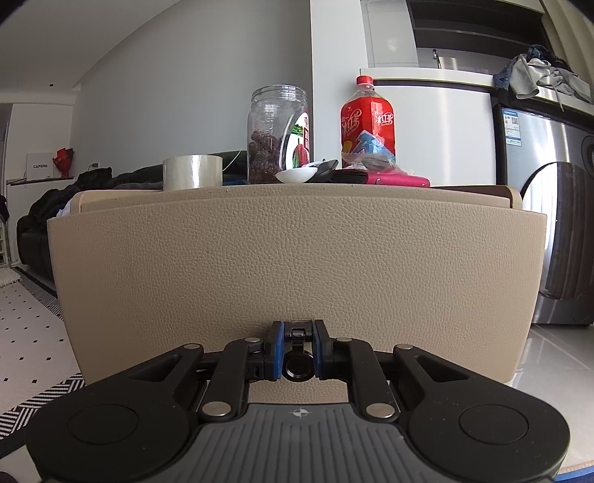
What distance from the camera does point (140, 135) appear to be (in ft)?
7.100

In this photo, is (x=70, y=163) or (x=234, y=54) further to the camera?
(x=70, y=163)

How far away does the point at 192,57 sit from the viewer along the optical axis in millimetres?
1759

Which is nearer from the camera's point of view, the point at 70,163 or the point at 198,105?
the point at 198,105

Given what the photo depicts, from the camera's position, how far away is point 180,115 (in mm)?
1930

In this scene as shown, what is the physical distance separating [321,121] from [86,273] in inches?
46.02

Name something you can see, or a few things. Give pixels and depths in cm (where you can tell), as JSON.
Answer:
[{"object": "red bottle", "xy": [367, 123], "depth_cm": 39.4}, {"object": "steel washing machine", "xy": [557, 237]}, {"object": "tape roll", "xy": [193, 172], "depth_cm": 35.6}, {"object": "white spoon", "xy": [297, 175], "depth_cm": 21.8}]

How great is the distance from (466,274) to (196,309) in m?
0.165

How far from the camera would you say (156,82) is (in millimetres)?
1956

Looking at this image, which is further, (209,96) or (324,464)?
(209,96)

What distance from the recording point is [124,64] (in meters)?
2.090

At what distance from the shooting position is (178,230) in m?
0.140

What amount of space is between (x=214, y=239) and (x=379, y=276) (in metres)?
0.091

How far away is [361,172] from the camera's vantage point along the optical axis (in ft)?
0.779

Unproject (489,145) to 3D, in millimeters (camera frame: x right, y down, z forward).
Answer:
(694, -428, 758)

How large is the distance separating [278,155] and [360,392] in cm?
22.2

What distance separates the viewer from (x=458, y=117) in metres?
0.782

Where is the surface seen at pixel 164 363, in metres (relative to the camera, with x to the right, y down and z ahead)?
(-0.044, 0.032, 0.078)
